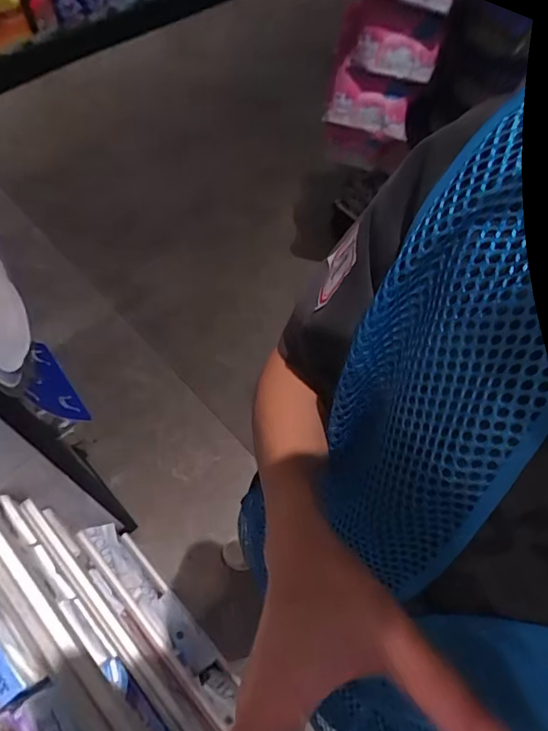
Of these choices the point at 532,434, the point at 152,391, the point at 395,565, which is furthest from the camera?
the point at 152,391

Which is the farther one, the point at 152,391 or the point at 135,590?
the point at 152,391

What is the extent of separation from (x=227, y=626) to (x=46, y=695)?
1.05 meters

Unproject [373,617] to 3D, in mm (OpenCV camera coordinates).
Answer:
(40, 101, 194)

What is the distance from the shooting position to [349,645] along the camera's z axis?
0.620 feet

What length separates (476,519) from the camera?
0.25 m

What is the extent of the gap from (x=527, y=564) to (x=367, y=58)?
127.1cm

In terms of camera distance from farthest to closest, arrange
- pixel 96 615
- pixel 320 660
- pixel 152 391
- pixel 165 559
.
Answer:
pixel 152 391, pixel 165 559, pixel 96 615, pixel 320 660

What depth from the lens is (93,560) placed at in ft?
3.19

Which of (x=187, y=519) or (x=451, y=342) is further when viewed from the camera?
(x=187, y=519)

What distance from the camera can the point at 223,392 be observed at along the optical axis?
165.8cm

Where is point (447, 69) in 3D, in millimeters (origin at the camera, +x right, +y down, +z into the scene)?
(428, -732, 1192)

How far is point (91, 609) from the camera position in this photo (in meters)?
0.67

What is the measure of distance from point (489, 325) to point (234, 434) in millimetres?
1437

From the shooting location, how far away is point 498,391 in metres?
0.23

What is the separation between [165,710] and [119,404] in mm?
1048

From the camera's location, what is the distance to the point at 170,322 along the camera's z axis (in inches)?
63.07

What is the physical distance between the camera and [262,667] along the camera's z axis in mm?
191

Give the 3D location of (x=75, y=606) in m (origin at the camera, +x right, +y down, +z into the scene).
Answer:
(-0.262, 0.318, 0.635)

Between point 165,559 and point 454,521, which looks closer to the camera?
point 454,521

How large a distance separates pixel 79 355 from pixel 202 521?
0.68 metres

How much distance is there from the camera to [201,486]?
5.106 ft

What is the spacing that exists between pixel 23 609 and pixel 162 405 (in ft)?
3.88
